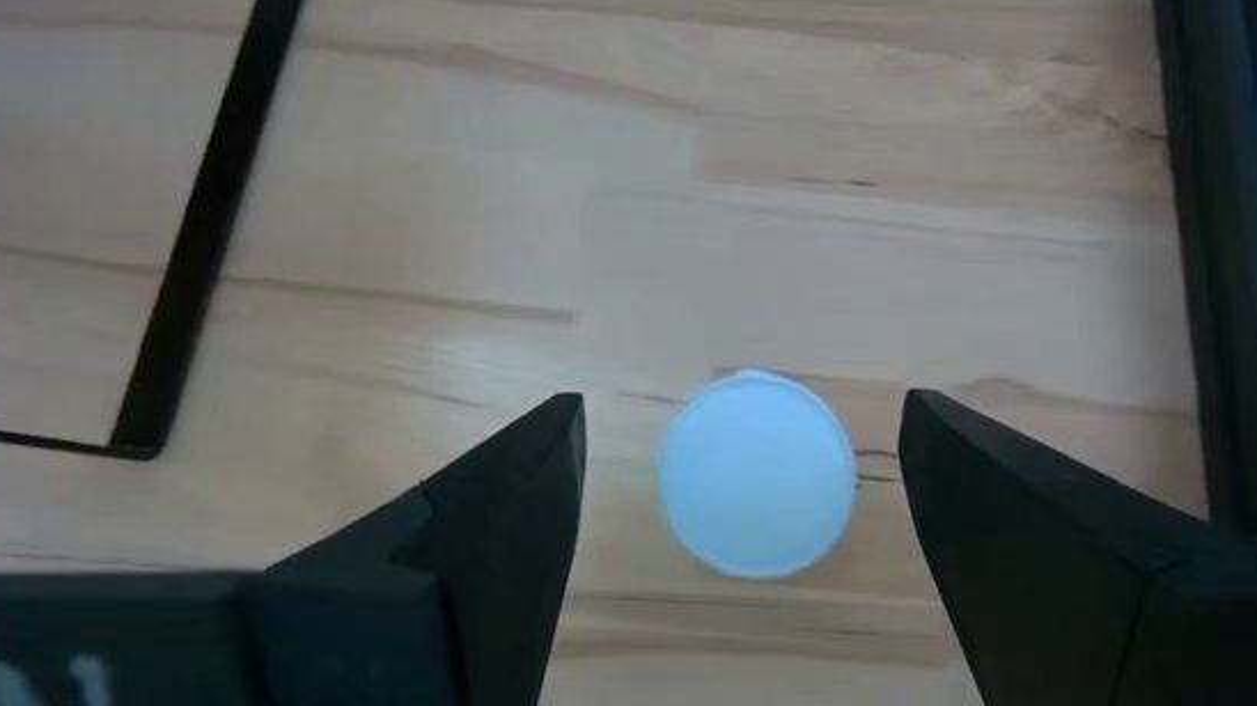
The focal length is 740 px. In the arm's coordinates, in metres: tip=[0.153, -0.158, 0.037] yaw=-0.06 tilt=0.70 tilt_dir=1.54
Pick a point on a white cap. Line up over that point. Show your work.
White cap: at (755, 457)
Going straight down, the gripper lands at: (746, 422)
Offset right in the image ~ 0.000 m
Offset up in the image ~ -0.007 m
Image right, in the arm's axes = (cos(yaw), sin(yaw)) = (cos(-0.06), sin(-0.06)) = (0.998, -0.060)
Image up, in the arm's axes = (-sin(yaw), cos(yaw)) = (0.060, 0.998)
Move = offset right * image right + offset up * image up = 0.000 * (0.998, -0.060) + (-0.007) * (0.060, 0.998) = (0.000, -0.007) m
Target = tip + move = (0.153, -0.158) + (0.000, -0.007) = (0.153, -0.165) m
Distance to move = sqrt(0.000**2 + (-0.007)**2) = 0.007 m
Lined up before the move (within 0.02 m)? 0.007 < 0.02, so yes
